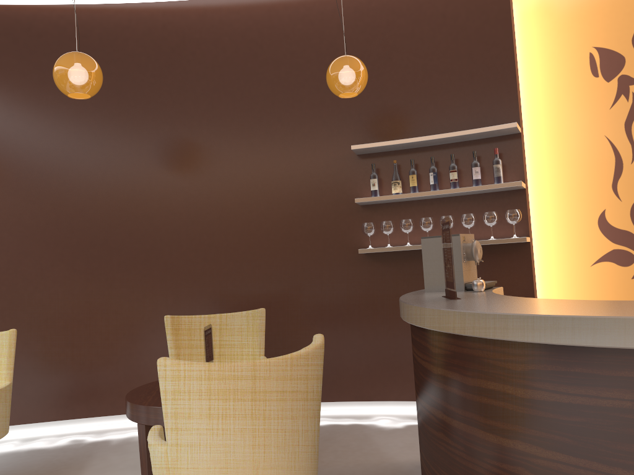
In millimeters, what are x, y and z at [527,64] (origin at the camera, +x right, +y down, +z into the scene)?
(1946, -1598, 5069)

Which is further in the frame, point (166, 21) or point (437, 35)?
point (166, 21)

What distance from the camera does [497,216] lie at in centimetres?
428

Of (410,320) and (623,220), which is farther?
(623,220)

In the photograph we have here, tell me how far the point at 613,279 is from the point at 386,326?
196 centimetres

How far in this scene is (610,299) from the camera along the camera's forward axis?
4.67 meters

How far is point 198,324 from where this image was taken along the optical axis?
13.5ft

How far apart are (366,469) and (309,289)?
175 cm

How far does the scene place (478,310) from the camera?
7.03 ft

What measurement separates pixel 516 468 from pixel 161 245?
12.0ft

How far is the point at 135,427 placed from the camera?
4778 mm

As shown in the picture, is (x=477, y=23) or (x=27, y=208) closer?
(x=477, y=23)

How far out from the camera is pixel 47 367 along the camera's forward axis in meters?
4.78

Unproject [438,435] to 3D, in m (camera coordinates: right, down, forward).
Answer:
(0.56, 0.91, 2.51)

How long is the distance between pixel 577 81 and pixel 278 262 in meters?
3.07

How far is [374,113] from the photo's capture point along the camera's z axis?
15.7 feet

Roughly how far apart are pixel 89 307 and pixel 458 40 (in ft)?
12.8

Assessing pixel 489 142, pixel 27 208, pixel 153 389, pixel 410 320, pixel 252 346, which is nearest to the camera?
pixel 410 320

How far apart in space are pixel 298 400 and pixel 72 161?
372cm

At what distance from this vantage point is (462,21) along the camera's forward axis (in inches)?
179

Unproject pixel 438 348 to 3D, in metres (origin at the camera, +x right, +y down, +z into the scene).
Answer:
(0.54, 0.50, 2.47)

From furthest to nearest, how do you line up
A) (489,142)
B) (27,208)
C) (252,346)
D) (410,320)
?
(27,208), (489,142), (252,346), (410,320)

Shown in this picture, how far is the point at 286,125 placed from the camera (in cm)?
493
